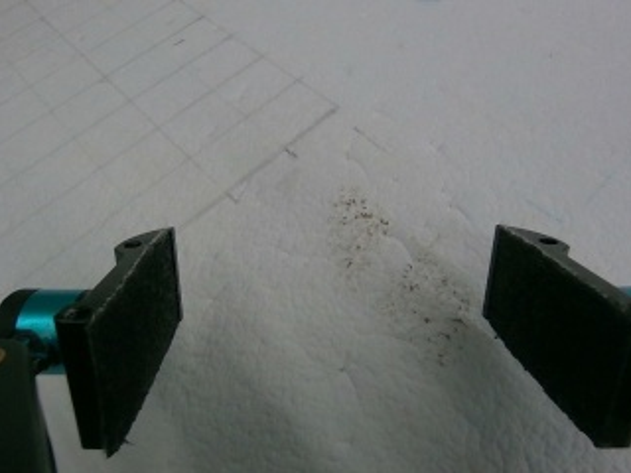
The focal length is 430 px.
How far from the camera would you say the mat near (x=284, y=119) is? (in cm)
~14.2 cm

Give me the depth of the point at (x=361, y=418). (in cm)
~9.7 cm

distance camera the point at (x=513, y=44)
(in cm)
~15.4 cm

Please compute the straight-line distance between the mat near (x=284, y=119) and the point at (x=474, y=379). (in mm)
~95 mm

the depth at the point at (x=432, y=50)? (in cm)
~15.5 cm

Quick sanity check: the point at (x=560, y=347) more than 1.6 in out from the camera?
yes

